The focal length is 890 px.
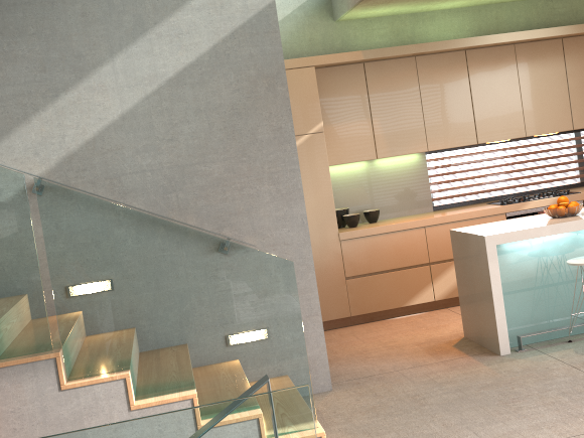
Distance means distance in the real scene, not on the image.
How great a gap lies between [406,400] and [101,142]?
2641 mm

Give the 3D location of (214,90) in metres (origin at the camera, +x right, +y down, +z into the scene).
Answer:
(-0.52, -0.88, 6.11)

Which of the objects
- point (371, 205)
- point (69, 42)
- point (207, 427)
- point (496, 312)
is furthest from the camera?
point (371, 205)

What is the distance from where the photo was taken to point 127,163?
6050mm

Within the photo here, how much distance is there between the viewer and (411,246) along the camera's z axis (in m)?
8.49

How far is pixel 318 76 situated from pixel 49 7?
317 centimetres

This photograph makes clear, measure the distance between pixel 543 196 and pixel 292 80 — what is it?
9.27 ft

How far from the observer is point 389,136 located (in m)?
8.64

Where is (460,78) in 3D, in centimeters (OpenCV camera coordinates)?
(167, -140, 871)

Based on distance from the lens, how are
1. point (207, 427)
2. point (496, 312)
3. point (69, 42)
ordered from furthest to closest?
point (496, 312) > point (69, 42) > point (207, 427)

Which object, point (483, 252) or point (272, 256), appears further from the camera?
point (483, 252)

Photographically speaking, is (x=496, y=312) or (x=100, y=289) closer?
(x=100, y=289)

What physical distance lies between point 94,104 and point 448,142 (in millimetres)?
3954

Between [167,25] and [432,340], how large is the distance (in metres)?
3.32

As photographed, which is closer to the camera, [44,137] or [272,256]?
[272,256]

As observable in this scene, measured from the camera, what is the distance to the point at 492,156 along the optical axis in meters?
9.38

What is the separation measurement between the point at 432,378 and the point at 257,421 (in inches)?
145

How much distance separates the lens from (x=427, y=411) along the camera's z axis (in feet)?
18.0

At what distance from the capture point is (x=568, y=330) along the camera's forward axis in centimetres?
677

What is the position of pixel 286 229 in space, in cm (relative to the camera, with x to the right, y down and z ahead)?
(-4, 7, 623)

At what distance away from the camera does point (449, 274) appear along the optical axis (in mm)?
8559

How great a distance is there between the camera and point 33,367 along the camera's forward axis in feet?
15.2

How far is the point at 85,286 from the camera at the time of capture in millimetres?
4746
